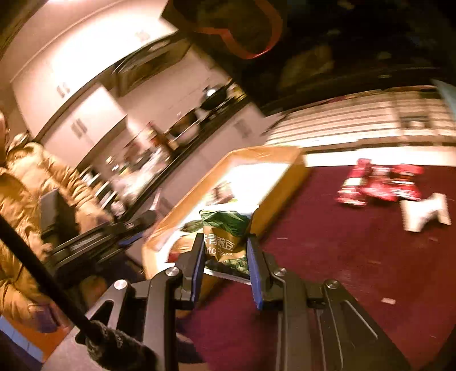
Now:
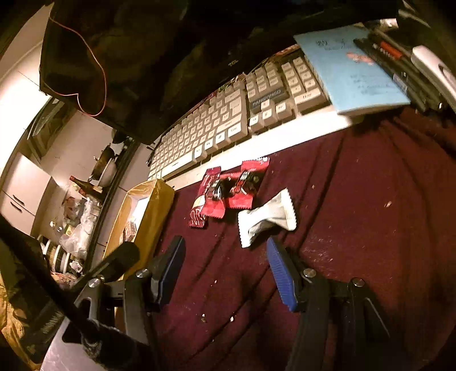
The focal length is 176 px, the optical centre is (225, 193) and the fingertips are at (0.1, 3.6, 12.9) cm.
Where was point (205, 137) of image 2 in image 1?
[355, 128]
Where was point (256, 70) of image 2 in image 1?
[402, 92]
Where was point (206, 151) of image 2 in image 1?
[359, 141]
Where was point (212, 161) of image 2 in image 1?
[361, 151]
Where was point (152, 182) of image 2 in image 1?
[281, 148]
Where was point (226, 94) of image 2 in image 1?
[375, 99]
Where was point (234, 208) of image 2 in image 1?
[398, 197]
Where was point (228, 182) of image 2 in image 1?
[393, 173]
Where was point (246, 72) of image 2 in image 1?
[393, 89]
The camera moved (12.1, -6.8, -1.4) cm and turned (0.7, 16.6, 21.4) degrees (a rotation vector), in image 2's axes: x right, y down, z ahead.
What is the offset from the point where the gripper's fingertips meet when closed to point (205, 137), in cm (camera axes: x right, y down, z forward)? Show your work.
Match in image 1: (355, 128)
Lens distortion: too large to triangulate
Depth: about 26.1 cm
Right of the camera: about -3.2 cm
Down from the camera: about -8.5 cm
Offset = (right, down, depth) - fingertips = (-3.2, -8.5, 26.1) - (0.1, 3.6, 12.9) = (-3.3, -12.1, 13.2) cm
Between the fingers? no
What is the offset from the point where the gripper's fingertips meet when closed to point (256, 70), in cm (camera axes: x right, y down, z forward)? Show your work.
Match in image 1: (402, 92)
Lens distortion: too large to triangulate
Depth: about 22.3 cm
Right of the camera: about 4.8 cm
Down from the camera: about -19.1 cm
Offset = (right, down, depth) - fingertips = (4.8, -19.1, 22.3) - (0.1, 3.6, 12.9) = (4.7, -22.7, 9.4) cm
Between the fingers? no
